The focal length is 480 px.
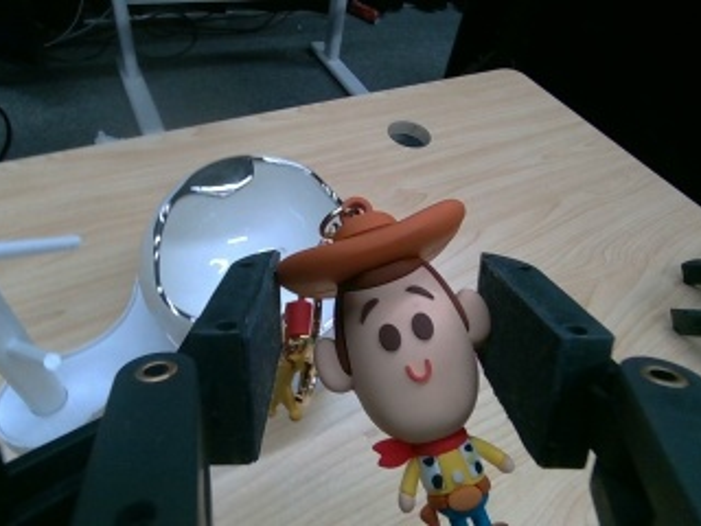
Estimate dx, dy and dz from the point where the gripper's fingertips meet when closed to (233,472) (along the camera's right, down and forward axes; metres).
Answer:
(-0.076, 0.118, 0.167)

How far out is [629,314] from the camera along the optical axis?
1.374 ft

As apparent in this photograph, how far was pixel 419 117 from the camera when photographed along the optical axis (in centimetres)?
56.0

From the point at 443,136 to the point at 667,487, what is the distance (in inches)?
20.59

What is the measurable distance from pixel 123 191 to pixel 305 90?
1.44 metres

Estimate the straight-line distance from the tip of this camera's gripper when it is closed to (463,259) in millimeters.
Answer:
327

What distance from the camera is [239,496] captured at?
0.27 m

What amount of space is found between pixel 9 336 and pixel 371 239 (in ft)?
0.68

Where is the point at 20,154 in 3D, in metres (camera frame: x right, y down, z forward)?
(-0.917, -0.302, 1.273)

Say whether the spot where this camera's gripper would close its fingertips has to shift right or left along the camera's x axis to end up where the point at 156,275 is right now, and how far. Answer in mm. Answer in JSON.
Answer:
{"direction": "left", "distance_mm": 106}

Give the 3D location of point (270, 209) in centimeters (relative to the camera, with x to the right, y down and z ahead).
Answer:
(-5.5, -3.7, 32.7)

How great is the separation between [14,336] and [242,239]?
0.15 m

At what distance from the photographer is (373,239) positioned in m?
0.09

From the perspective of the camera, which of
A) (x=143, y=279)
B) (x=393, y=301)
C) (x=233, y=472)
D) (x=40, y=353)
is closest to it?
(x=393, y=301)

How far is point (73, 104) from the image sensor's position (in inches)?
57.00

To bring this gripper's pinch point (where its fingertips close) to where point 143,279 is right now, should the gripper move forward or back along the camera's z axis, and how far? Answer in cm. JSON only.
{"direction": "forward", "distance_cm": 14.4}

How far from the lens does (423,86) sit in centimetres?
61.0

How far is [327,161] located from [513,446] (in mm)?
305

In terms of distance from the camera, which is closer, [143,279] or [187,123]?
[143,279]

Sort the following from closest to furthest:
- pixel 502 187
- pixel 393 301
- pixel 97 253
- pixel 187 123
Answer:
pixel 393 301, pixel 97 253, pixel 502 187, pixel 187 123

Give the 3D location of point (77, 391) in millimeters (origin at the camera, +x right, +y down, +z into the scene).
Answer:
(-164, 77, 278)

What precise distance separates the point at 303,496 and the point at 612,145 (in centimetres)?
55.4

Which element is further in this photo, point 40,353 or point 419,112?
point 419,112

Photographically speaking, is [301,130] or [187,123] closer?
[301,130]

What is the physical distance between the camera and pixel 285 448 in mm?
294

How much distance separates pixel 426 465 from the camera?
0.289 feet

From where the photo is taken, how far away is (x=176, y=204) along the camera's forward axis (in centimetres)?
25.8
